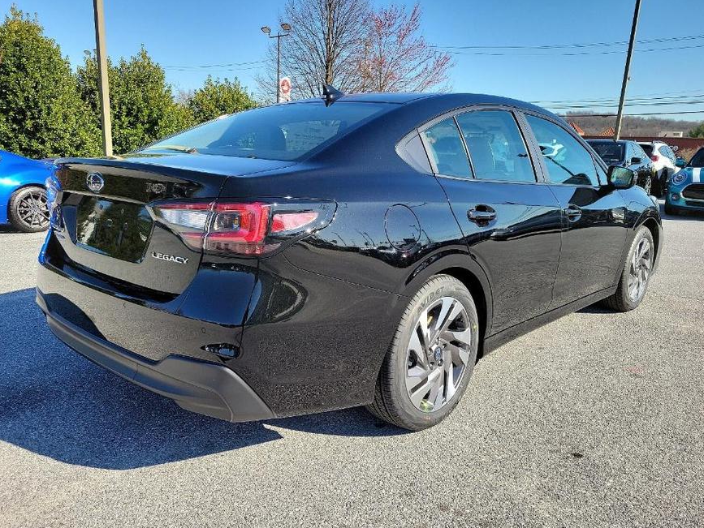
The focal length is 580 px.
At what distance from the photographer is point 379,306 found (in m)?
2.32

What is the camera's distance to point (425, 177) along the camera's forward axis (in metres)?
2.62

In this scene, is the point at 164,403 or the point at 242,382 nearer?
the point at 242,382

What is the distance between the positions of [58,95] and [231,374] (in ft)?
43.6

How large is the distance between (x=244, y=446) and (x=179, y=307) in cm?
83

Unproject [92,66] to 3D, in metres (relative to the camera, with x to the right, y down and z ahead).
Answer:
(-7.52, -5.71, 16.83)

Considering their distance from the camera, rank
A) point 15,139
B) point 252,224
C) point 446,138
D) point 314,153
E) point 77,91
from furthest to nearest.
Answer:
point 77,91 > point 15,139 > point 446,138 > point 314,153 > point 252,224

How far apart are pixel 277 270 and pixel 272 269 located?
19 mm

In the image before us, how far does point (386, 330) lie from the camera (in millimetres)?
2370

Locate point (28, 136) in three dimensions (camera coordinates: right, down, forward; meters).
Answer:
(-7.22, -2.84, 12.95)

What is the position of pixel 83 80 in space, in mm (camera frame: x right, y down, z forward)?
(-7907, -5398, 17113)

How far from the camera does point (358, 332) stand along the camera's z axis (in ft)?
7.46

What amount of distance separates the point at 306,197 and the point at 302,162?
24 centimetres

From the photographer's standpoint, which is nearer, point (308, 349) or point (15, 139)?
point (308, 349)

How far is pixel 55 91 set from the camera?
13.0 metres

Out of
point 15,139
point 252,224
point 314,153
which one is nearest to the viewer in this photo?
point 252,224

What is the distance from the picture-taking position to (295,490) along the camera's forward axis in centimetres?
224

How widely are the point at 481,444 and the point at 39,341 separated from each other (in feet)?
9.01

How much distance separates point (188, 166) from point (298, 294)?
26.2 inches

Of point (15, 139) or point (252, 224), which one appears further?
point (15, 139)

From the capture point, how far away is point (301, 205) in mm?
2116

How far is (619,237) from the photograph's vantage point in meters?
4.15

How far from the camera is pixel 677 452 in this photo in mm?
2594
